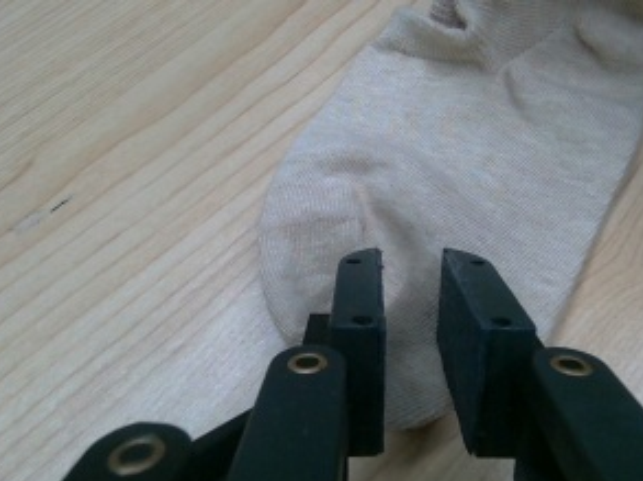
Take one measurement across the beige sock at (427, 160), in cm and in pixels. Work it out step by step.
Physical size ≈ 8.0 cm
Edge pixels: (321, 111), (594, 237)
Size in pixels = √((594 - 321)² + (237 - 111)²) = 301 px
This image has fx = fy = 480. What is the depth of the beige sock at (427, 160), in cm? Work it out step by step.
Depth = focal length · physical size / size in pixels = 480 · 8.0 / 301 = 12.8 cm
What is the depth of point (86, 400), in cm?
11.1
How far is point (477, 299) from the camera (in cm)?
7.9
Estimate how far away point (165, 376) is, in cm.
11.3
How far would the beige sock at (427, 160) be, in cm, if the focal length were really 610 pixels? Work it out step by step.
Depth = focal length · physical size / size in pixels = 610 · 8.0 / 301 = 16.2 cm
